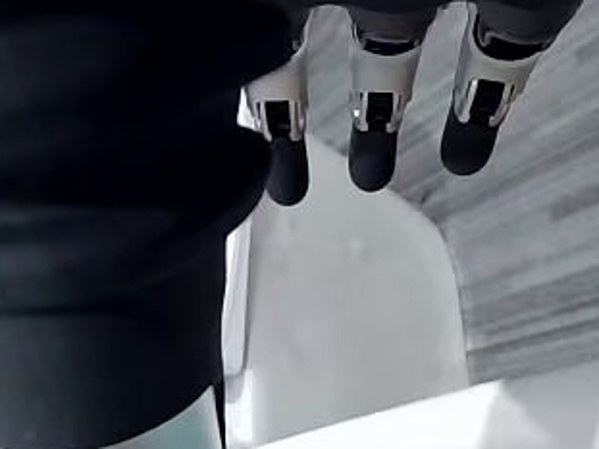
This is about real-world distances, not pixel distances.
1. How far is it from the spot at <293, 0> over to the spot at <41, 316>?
I get 4.2 cm.
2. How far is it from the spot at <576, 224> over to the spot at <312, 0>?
I get 70.2 cm.
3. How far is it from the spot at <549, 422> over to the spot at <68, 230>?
I get 10.8 cm.
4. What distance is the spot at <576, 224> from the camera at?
68.8 cm.
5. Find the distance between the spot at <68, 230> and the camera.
The spot at <68, 230> sits about 4.8 cm away.
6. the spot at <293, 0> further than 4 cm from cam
yes
